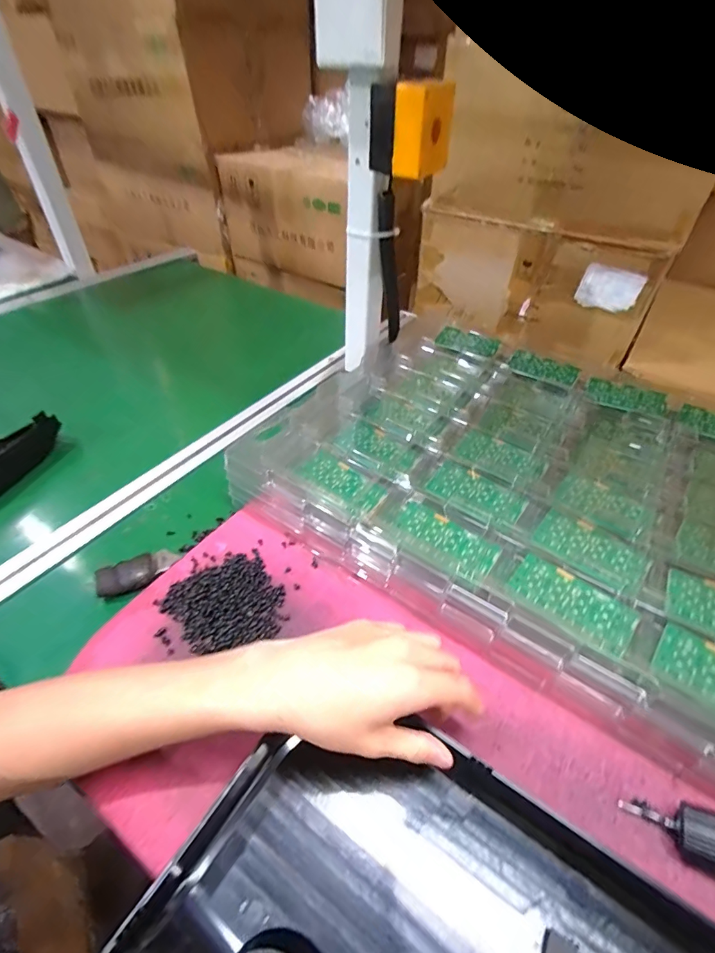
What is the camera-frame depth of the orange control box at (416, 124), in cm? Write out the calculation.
Edges: (413, 80), (413, 181)
True size across the line of sight ≈ 11.0 cm
Size in the image = 181 − 80 = 101 px
Focal length ≈ 440 px
Depth = focal length × true size / size in the image = 440 × 11.0 / 101 = 47.9 cm
